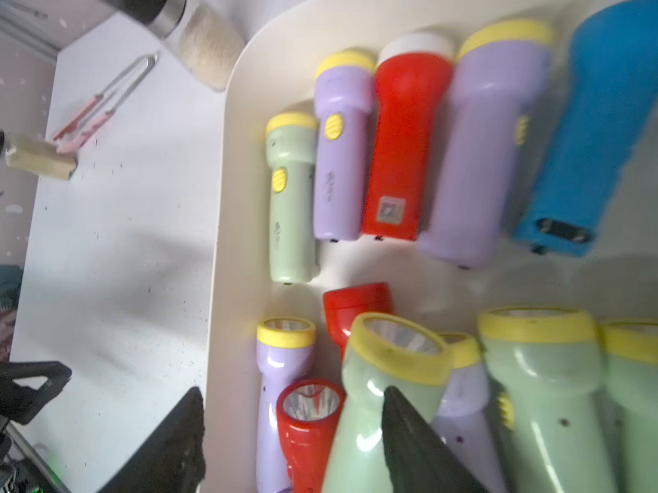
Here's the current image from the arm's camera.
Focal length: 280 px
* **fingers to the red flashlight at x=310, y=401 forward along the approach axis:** 5.7 centimetres.
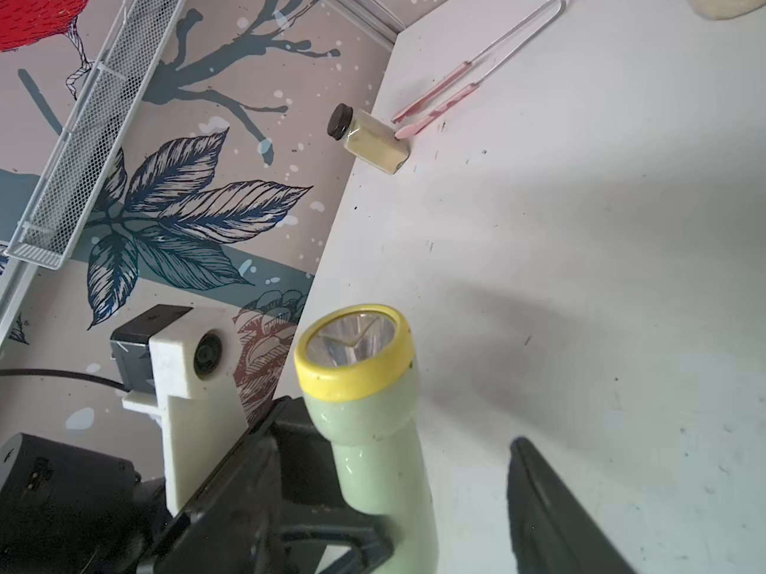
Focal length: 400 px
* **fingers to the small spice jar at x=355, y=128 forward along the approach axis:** 43.7 centimetres.
